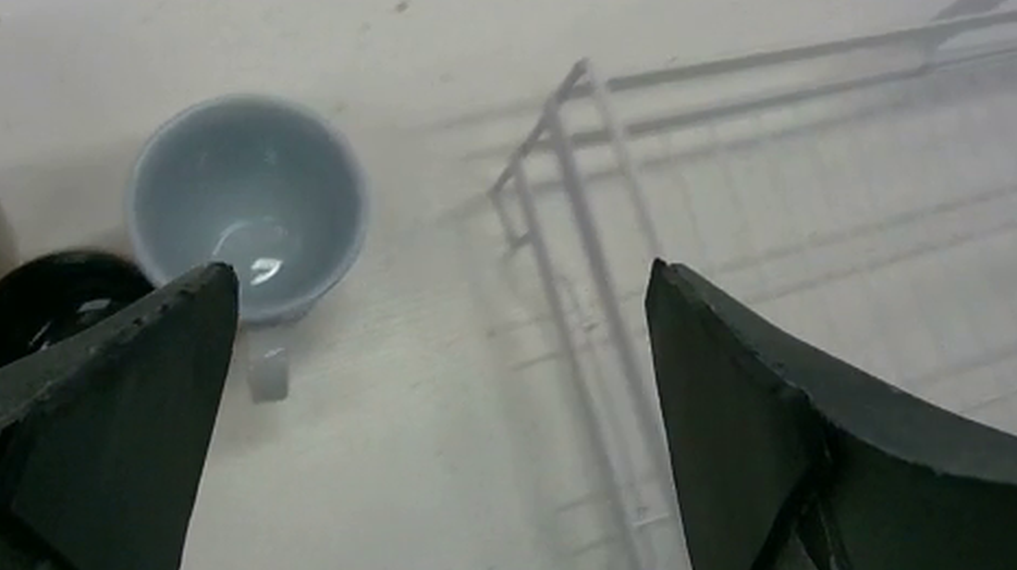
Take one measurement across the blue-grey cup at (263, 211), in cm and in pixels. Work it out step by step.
Real size ≈ 8.5 cm
Edges: (139, 154), (357, 254)
Size in the image = √((357 - 139)² + (254 - 154)²) = 240 px
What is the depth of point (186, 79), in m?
0.417
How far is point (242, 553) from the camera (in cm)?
34.9
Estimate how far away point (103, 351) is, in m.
0.101
